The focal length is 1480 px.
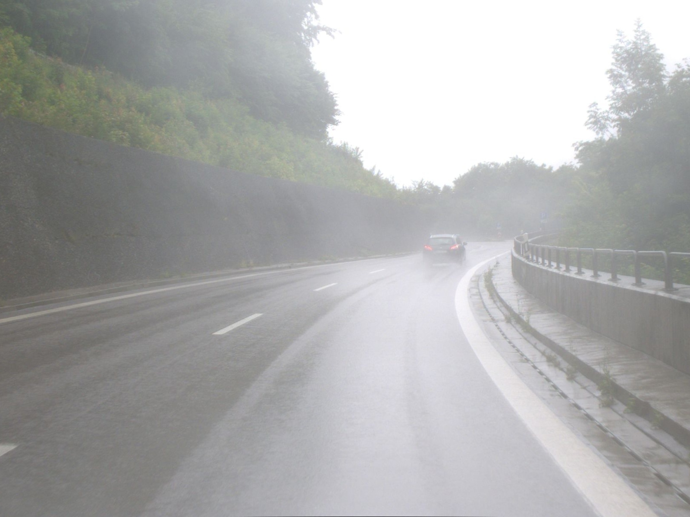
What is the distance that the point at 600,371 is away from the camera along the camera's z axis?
15556mm

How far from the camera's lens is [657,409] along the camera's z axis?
1212cm

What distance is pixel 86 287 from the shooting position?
3388cm

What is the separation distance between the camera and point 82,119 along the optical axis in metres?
45.7

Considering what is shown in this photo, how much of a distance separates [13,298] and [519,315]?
31.4ft

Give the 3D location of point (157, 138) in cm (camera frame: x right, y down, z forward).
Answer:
(-720, -459, 5663)

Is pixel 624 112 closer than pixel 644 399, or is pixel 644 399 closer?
pixel 644 399

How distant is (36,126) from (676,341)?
25.6 m

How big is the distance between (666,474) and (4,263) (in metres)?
23.2

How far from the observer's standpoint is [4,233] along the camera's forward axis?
31.4 metres

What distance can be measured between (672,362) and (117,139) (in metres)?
35.7

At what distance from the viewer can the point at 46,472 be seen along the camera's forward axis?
9.42 meters

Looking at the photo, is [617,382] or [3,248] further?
[3,248]

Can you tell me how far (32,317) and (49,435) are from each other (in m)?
15.6

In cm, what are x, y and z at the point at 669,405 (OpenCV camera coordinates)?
(266, 119, 1206)

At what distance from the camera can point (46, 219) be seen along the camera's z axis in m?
35.2

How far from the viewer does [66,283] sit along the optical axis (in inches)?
1370

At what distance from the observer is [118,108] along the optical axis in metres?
58.8

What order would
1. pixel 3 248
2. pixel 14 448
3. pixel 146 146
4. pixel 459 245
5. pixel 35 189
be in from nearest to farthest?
pixel 14 448
pixel 3 248
pixel 35 189
pixel 146 146
pixel 459 245

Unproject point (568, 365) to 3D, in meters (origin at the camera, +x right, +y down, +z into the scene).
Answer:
(2.61, 1.24, 17.26)

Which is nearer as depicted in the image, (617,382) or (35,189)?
(617,382)

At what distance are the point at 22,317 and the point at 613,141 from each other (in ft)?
103

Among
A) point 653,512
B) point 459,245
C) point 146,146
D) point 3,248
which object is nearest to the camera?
point 653,512
